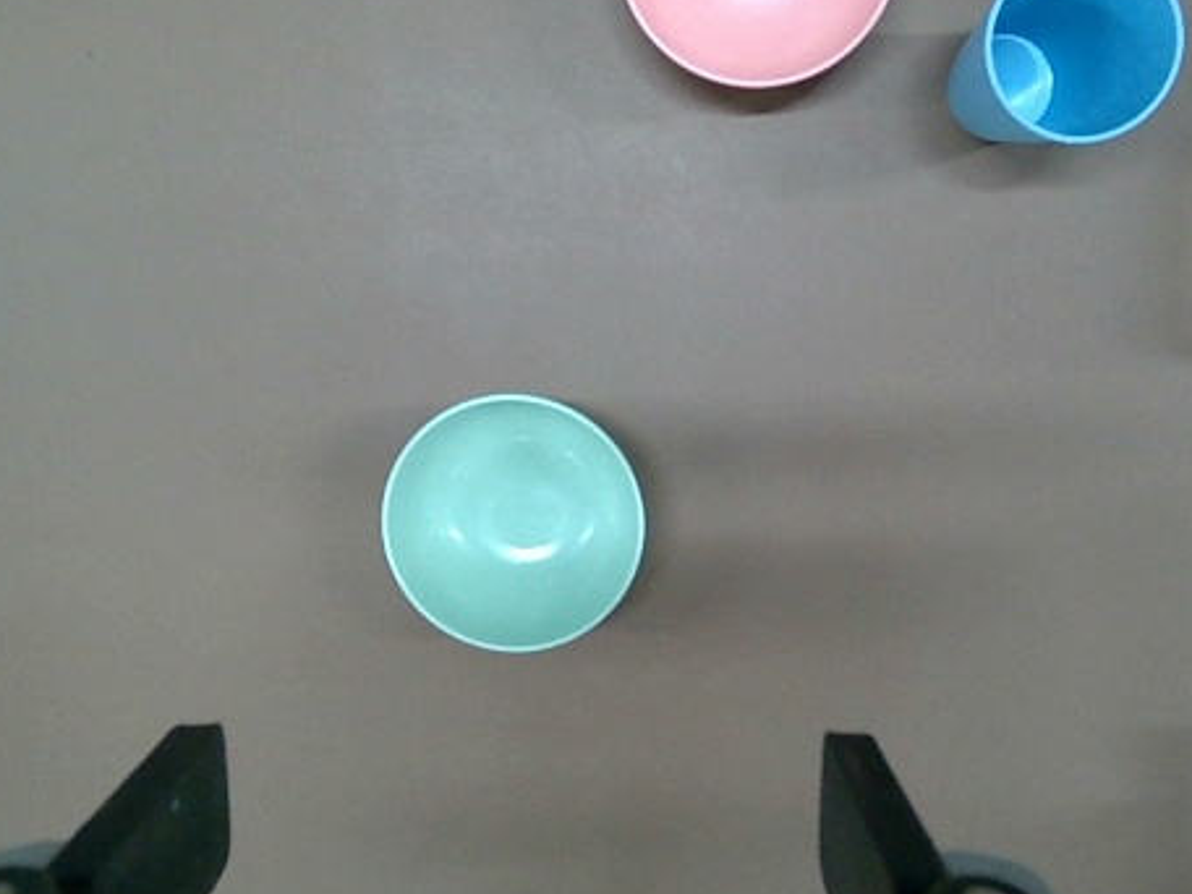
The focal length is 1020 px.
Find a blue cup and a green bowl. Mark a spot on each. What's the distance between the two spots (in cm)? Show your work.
Blue cup: at (1073, 56), depth ~ 50.5 cm
Green bowl: at (516, 513), depth ~ 56.9 cm
Difference across the image ~ 37.1 cm
Depth difference = 56.9 - 50.5 = 6.4 cm
Distance = sqrt(difference across the image**2 + depth difference**2) = sqrt(37.1**2 + 6.4**2) = 37.6 cm
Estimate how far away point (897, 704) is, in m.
0.57
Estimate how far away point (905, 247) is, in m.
0.55
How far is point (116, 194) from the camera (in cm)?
56.5
